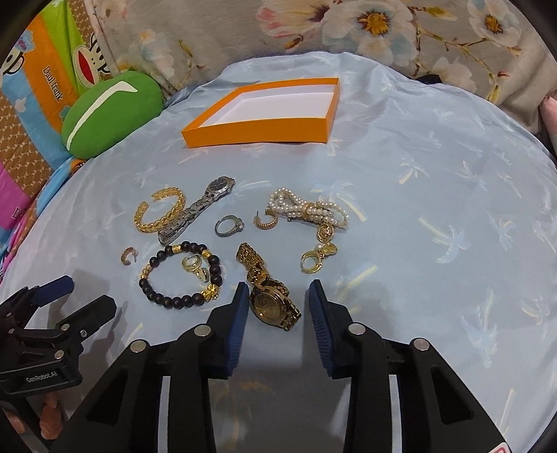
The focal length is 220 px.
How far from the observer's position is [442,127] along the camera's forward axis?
25.4 cm

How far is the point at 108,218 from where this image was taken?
0.711ft

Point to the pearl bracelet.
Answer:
(307,209)

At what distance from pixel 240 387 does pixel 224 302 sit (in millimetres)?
54

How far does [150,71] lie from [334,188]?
702 millimetres

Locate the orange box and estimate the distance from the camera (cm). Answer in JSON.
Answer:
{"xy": [257, 133], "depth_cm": 24.4}

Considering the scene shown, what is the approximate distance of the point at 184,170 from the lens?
249 millimetres

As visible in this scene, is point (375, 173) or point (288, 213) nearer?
point (288, 213)

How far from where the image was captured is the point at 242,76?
0.426m

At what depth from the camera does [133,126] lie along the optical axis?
1.515 feet

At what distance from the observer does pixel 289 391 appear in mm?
88

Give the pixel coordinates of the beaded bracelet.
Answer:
(181, 275)

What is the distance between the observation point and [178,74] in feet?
1.592

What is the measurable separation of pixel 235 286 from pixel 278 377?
6.4cm

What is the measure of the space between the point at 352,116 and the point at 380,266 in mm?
251

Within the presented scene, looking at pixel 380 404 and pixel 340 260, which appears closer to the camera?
pixel 380 404

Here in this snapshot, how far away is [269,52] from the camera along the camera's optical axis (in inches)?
16.32

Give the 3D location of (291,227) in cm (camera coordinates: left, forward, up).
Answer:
(-0.9, 16.2, -0.1)

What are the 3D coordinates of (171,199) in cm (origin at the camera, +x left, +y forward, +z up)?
(11.4, 21.4, 3.0)

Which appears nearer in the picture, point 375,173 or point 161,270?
point 161,270

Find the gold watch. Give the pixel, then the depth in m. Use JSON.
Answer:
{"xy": [273, 303], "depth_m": 0.112}
